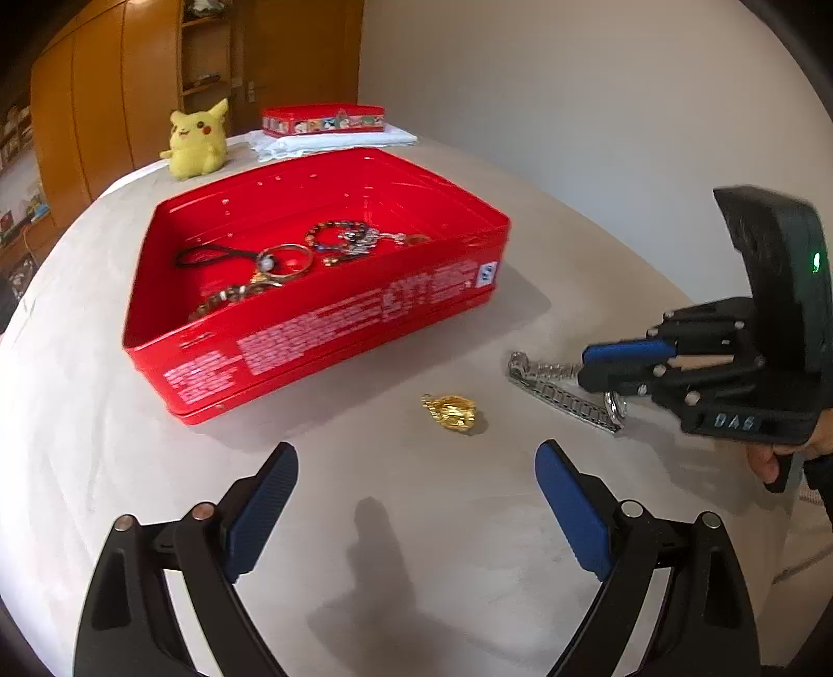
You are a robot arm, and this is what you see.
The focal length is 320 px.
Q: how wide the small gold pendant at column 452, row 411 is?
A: 2.0 centimetres
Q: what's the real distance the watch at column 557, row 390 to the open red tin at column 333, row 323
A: 14.4 centimetres
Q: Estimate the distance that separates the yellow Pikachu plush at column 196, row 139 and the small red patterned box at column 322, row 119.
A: 27.2 centimetres
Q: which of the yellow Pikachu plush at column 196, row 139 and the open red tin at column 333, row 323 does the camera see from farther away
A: the yellow Pikachu plush
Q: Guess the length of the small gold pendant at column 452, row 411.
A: 3.1 centimetres
